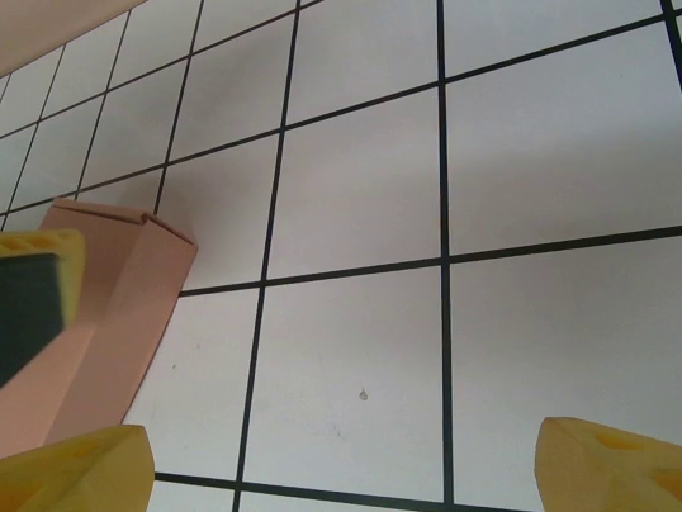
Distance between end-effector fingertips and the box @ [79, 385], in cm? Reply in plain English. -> The gap between the jaw tips and the box @ [79, 385] is about 21.0 centimeters.
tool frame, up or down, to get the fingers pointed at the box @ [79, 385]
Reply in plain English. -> In the gripper's frame, the vertical direction toward the box @ [79, 385] is down.
